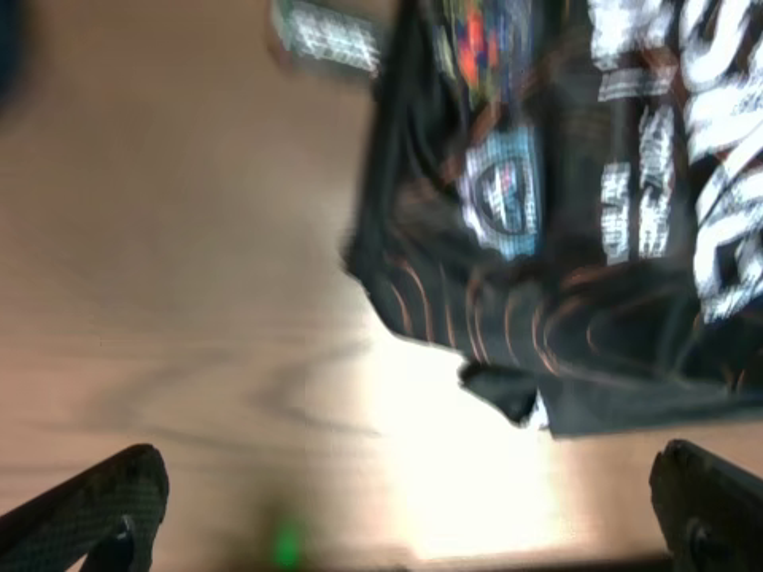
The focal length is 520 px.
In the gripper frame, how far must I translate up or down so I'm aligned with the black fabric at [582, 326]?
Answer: down 6.2 cm
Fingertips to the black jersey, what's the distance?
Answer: 19.4 cm
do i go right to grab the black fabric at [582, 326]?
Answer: yep
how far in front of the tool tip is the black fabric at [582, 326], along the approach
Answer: 15.8 cm
